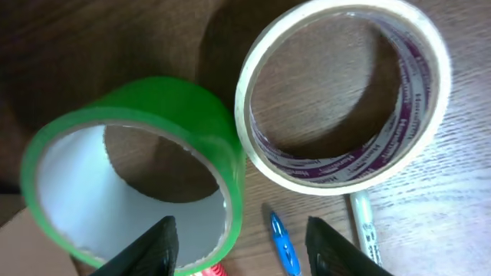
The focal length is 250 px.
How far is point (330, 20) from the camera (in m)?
0.115
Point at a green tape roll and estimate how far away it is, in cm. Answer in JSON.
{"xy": [93, 213], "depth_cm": 12.5}
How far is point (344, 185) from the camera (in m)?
0.126
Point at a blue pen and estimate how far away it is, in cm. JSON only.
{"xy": [287, 254], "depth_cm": 17.1}
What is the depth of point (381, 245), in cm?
17.7
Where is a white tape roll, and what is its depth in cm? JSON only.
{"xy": [343, 175], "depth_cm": 13.1}
